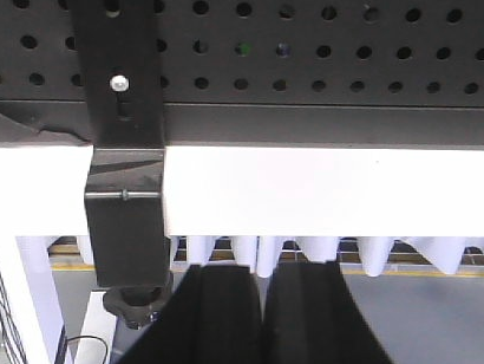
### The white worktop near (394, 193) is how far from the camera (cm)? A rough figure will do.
25 cm.

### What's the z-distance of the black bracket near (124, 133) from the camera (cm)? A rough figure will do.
25 cm.

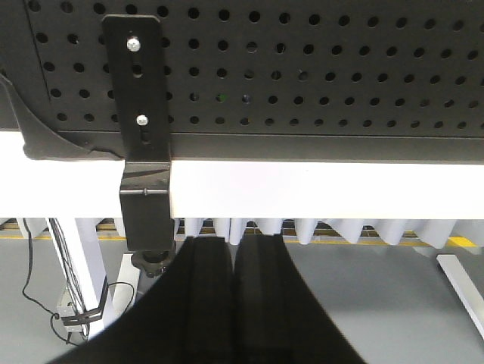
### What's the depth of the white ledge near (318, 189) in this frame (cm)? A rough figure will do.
26 cm.

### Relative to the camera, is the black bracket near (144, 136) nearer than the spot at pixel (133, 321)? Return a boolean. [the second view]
False

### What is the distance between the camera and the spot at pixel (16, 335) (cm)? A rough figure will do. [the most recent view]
100 cm.

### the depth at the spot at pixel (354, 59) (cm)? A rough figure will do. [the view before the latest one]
24 cm.

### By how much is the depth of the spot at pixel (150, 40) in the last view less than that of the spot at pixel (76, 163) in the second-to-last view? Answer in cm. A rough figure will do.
4 cm.

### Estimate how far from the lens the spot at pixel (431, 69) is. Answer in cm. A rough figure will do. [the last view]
23 cm.

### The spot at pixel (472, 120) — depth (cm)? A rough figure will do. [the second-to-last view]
26 cm.

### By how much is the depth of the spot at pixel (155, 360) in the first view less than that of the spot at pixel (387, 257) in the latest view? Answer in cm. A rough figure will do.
123 cm.

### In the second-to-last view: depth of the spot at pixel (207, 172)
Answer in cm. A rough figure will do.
25 cm.

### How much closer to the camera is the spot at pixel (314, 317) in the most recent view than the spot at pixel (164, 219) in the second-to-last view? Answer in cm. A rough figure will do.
17 cm.

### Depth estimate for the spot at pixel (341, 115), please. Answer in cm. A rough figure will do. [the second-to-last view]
25 cm.

